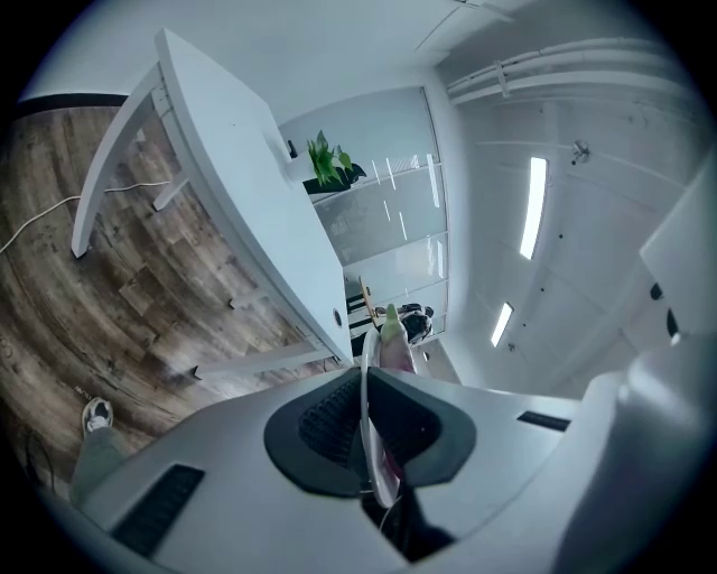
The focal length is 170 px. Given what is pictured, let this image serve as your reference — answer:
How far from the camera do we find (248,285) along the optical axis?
1160 millimetres

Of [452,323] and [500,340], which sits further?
[452,323]

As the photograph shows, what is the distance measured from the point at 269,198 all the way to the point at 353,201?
211.7 centimetres

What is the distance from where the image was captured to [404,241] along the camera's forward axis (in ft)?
8.742

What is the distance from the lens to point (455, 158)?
196.3 cm

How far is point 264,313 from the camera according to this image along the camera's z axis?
1260 millimetres

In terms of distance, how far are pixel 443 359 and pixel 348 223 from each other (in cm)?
401.6

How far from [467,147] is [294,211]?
2.935 meters

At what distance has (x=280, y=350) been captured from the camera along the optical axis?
1.684 feet

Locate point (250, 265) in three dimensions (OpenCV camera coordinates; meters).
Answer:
(-0.201, -0.038, 0.277)

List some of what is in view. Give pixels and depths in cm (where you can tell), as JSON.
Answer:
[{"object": "eggplant", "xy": [393, 336]}, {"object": "plate", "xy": [368, 416], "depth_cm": 9.2}]

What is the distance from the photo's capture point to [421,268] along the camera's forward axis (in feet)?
9.933

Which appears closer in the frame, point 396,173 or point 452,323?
point 396,173

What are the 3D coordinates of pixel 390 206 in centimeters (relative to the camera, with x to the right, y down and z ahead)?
(43.3, -115.5, 231.1)

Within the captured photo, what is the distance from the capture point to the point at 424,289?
10.990ft

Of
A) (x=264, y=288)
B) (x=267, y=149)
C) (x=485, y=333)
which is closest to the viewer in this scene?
(x=264, y=288)

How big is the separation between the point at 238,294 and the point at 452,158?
306.9 centimetres

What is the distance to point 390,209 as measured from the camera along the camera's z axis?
2.331 metres
